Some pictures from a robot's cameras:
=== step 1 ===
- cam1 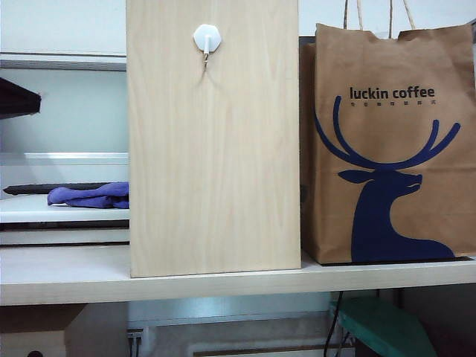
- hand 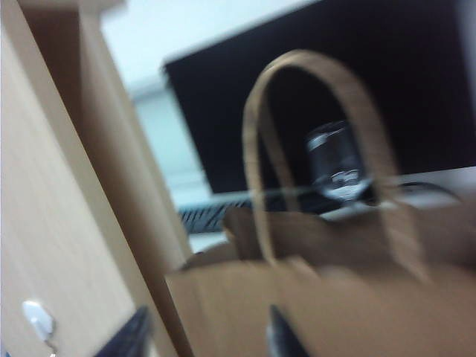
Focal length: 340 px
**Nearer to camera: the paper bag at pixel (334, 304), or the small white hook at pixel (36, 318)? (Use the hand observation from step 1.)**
the paper bag

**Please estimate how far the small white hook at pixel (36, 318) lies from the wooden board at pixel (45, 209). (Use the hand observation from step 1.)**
11.8 cm

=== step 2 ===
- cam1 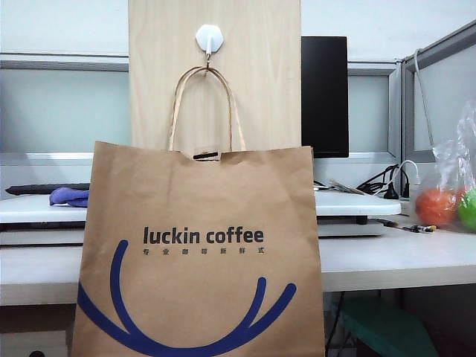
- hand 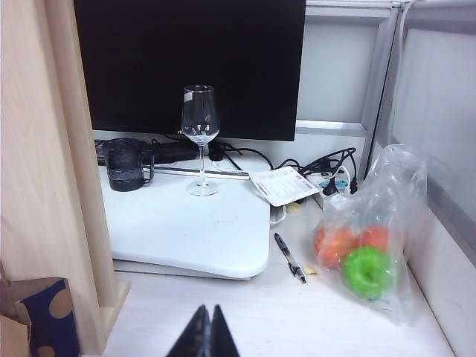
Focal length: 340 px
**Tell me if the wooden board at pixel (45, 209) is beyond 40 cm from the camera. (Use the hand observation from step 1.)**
no

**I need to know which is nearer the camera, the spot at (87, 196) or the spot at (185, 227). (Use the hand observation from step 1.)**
the spot at (87, 196)

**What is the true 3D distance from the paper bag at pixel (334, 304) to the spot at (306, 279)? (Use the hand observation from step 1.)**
2.0 cm

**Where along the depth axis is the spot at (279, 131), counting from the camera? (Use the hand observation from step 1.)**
65.1 cm

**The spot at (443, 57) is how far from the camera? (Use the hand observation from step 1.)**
48.4 cm

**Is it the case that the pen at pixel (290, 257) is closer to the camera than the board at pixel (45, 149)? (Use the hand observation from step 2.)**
no

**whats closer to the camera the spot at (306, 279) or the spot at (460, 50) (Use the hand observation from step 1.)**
the spot at (306, 279)

